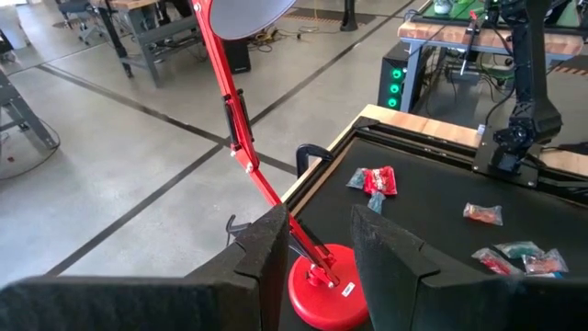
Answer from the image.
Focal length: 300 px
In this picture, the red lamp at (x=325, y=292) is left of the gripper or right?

The red lamp at (x=325, y=292)? right.

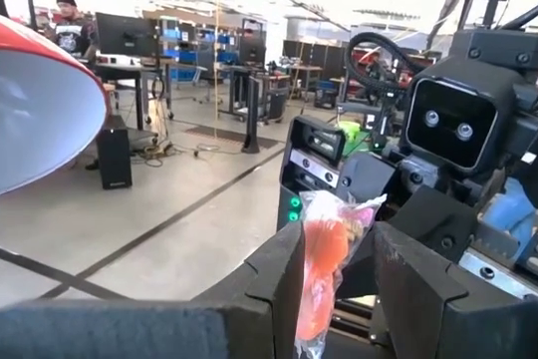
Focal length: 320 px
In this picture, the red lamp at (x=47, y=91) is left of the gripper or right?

The red lamp at (x=47, y=91)? left.

